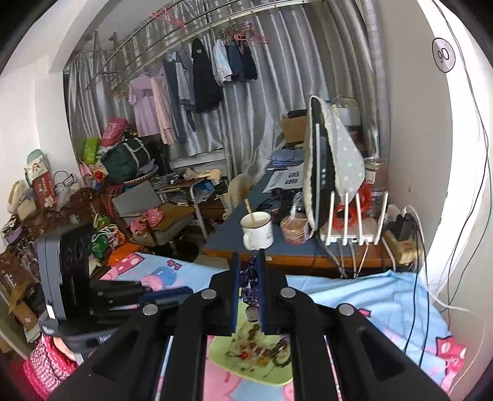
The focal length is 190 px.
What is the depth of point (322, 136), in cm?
39.7
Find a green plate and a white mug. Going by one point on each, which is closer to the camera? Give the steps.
Green plate: at (218, 353), depth ~ 29.2 cm
White mug: at (257, 230), depth ~ 51.7 cm
Comparison: 29.2 < 51.7
Closer: green plate
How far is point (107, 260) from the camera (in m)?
1.441
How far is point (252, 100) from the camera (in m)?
1.505
